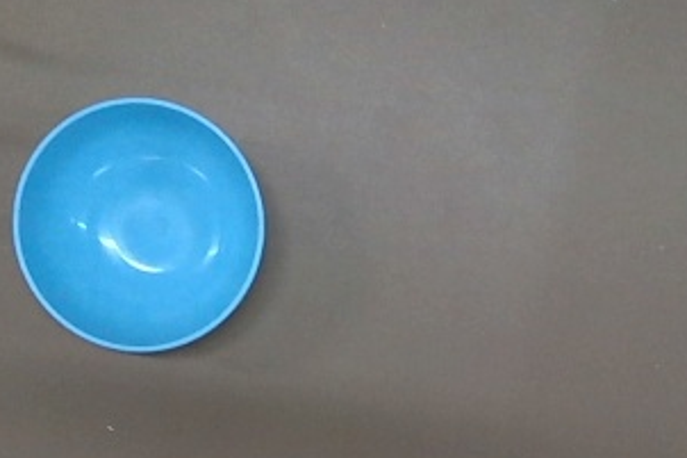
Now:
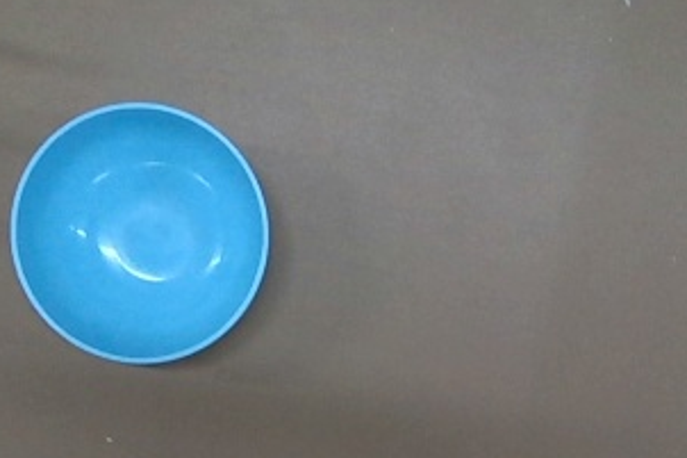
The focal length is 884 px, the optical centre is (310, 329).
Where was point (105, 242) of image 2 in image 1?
[106, 234]
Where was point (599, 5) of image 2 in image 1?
[586, 0]
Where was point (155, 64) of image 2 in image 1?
[153, 61]
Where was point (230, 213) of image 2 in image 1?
[227, 205]
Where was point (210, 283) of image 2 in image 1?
[207, 274]
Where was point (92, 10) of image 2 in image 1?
[91, 8]
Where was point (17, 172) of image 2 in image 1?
[19, 167]
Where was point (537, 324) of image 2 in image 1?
[528, 312]
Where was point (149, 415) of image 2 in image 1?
[149, 404]
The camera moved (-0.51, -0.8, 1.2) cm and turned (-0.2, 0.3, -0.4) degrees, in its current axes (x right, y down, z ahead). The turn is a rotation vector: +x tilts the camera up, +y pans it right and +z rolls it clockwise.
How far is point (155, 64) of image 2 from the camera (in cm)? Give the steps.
In image 1: (153, 61)
Lens distortion: small
With the camera's turn undone = (153, 61) rotated by (0.2, -0.3, 0.4) degrees = (150, 56)
Parallax in y = 56 − 64 = -8 px, too small to triangulate
Depth ≈ 50.2 cm
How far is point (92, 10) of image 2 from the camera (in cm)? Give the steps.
In image 1: (91, 8)
Lens distortion: small
With the camera's turn undone = (91, 8) rotated by (0.2, -0.3, 0.4) degrees = (88, 3)
Parallax in y = 3 − 10 = -7 px, too small to triangulate
Depth ≈ 50.0 cm
